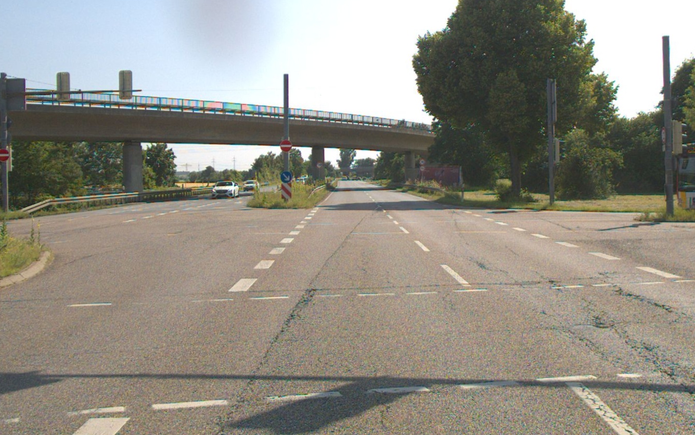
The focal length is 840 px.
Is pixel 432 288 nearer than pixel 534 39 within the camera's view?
Yes

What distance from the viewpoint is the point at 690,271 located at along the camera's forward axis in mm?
13707

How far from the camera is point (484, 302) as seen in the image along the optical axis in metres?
10.4

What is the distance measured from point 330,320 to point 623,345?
10.0 ft

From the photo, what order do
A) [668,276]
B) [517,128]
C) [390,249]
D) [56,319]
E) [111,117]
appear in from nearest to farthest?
[56,319], [668,276], [390,249], [517,128], [111,117]

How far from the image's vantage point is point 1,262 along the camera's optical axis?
13575mm

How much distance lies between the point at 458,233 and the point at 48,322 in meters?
15.6

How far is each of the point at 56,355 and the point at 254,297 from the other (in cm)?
376

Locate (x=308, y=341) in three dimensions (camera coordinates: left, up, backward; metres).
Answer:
(0.37, -1.11, -7.99)

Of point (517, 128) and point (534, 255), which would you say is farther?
point (517, 128)

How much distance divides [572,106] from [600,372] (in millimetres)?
44871

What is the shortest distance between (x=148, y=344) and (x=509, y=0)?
45983 mm

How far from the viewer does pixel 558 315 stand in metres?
9.53

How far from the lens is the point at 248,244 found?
19.9m

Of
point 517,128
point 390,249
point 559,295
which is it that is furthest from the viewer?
point 517,128

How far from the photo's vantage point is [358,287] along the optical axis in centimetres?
1185

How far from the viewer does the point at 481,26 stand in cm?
5151

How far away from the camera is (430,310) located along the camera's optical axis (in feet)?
32.1

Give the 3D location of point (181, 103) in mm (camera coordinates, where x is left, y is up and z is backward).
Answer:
(13742, 9031, -69838)

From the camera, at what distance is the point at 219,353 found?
7529mm

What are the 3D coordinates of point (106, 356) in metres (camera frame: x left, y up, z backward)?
(2.07, -1.13, -7.35)

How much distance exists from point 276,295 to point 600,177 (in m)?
56.9

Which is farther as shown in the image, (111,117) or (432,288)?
(111,117)
